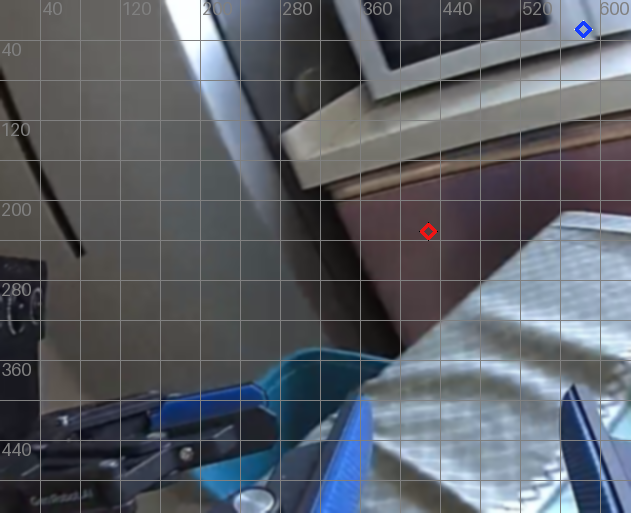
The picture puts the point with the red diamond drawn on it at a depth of 69.6 centimeters.
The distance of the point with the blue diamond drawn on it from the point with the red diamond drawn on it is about 36.4 centimeters.
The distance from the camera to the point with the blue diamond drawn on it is 61.7 centimeters.
